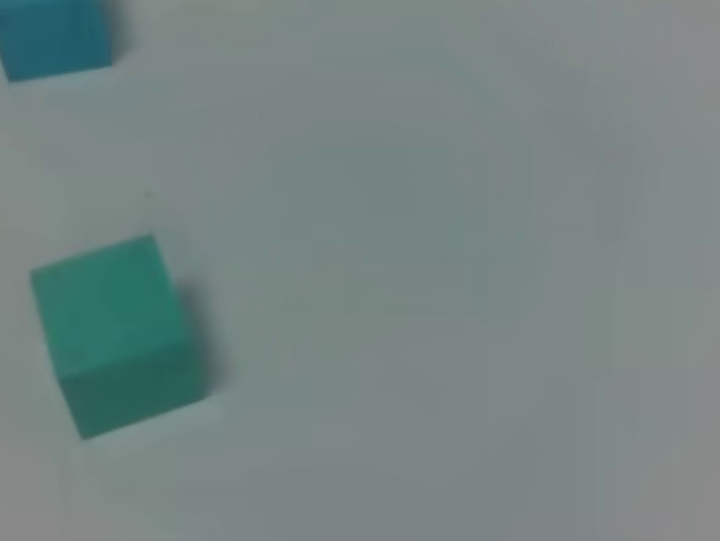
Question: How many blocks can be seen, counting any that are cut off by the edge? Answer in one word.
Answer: Two

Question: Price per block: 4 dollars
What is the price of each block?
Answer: 4 dollars

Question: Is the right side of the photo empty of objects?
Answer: Yes, there is only bare surface on the right side.

Question: Say which is nearer to the lens: pixel <102, 306> or pixel <556, 70>. Answer in a sentence.
Answer: Between pixel <102, 306> and pixel <556, 70>, the lens is nearest to pixel <102, 306>.

Question: Tell me the distance from the camera to the teal-green cube seen at <118, 333>. Answer in a sentence.
Answer: The range from the camera to the teal-green cube seen at <118, 333> is 34.7 cm.

Question: In this photo, does pixel <192, 201> lie less than 30 cm from the point the shot was taken from?
Answer: nope

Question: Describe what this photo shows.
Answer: A green block sits on a plain pale grey surface at the left of the view. Part of a blue block shows in the top left corner, and the rest of the surface is empty.

